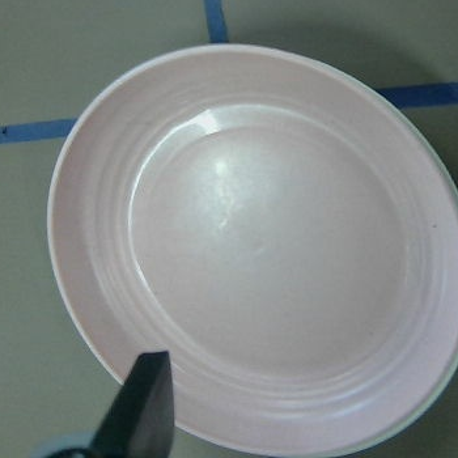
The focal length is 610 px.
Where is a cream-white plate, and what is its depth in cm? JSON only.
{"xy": [257, 223], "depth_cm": 30.7}
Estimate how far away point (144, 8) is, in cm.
30.7
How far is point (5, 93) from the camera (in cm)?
34.3
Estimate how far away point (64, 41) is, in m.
0.325
